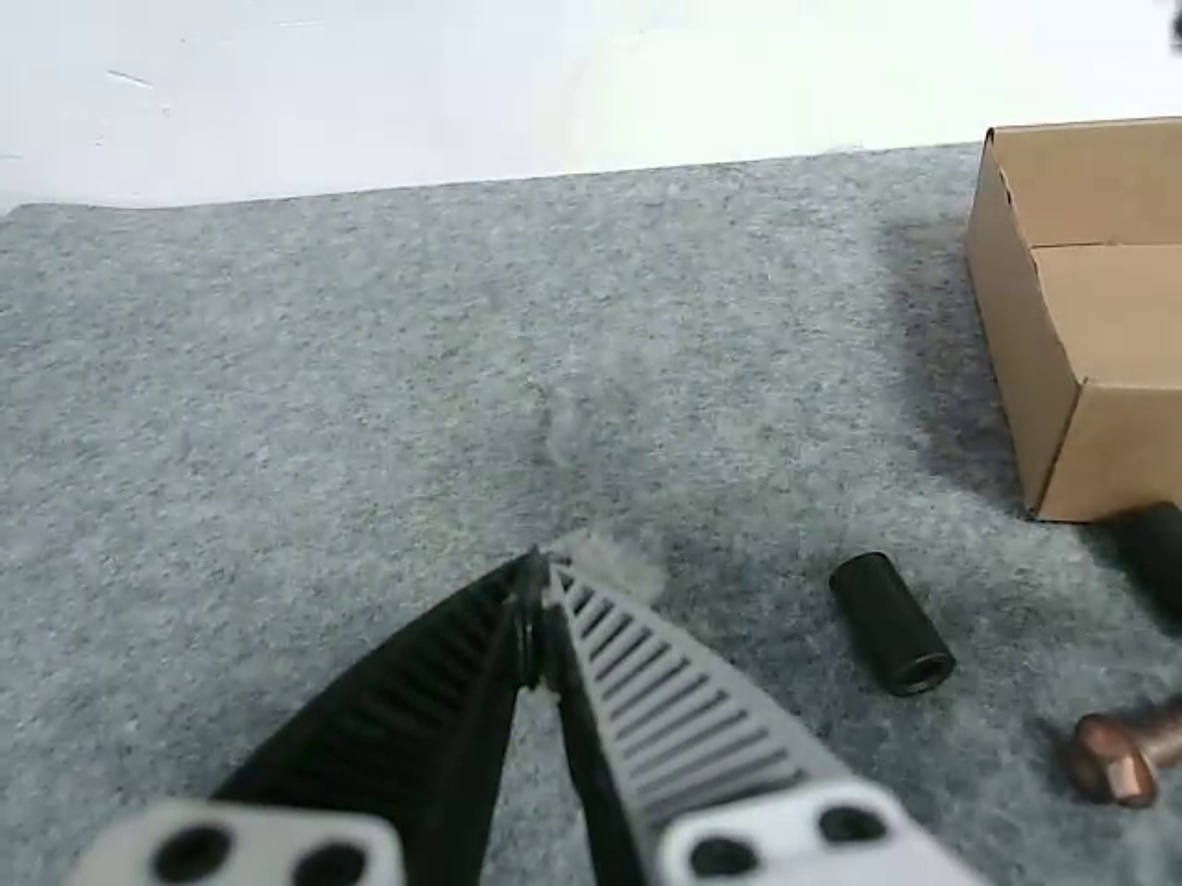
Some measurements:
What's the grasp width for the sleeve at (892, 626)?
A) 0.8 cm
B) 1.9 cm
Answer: B
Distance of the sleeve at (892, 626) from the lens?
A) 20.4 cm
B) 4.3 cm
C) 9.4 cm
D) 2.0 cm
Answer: A
